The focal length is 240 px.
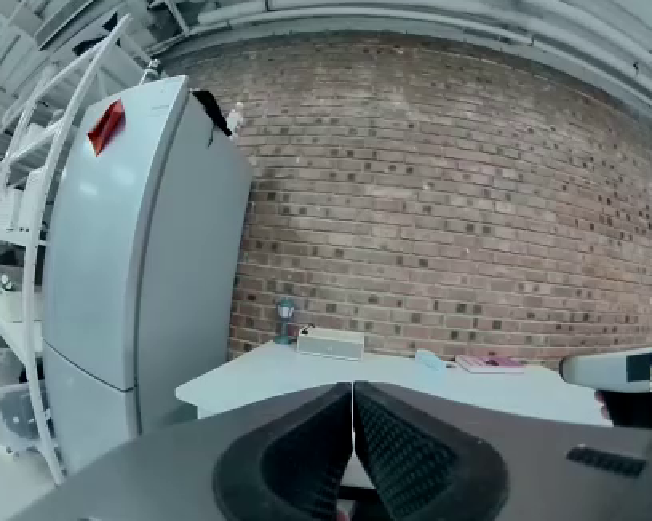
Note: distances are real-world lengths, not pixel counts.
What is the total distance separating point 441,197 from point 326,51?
3.562ft

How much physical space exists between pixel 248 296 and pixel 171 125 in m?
0.747

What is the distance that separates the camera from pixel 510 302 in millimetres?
878

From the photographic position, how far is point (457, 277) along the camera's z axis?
93.3 cm

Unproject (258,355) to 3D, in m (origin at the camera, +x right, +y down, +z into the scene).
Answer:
(-0.235, 0.322, 0.779)

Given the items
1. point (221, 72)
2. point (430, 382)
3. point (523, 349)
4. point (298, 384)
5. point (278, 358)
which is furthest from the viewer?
point (221, 72)

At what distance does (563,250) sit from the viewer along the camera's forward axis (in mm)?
849

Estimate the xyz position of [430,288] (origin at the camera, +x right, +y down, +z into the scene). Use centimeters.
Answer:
(43.8, 11.7, 94.8)

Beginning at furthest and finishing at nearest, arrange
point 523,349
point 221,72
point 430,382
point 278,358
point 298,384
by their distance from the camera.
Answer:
point 221,72 → point 523,349 → point 278,358 → point 430,382 → point 298,384

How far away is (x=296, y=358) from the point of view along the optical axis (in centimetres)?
80.1

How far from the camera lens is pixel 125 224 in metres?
0.505

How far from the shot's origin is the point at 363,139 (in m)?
1.061

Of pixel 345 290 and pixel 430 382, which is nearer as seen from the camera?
pixel 430 382

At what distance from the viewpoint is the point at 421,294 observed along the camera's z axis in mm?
952

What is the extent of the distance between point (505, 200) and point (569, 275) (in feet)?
1.638

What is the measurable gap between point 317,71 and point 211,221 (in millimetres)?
1030

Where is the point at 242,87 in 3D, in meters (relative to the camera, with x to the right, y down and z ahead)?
(-0.505, -1.013, 1.218)

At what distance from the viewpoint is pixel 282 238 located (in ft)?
3.531

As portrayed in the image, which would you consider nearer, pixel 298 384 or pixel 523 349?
pixel 298 384

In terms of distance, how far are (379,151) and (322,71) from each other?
0.616 meters

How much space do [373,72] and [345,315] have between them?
49.61 inches

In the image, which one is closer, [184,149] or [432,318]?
[184,149]

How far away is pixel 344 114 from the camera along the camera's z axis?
1092 mm
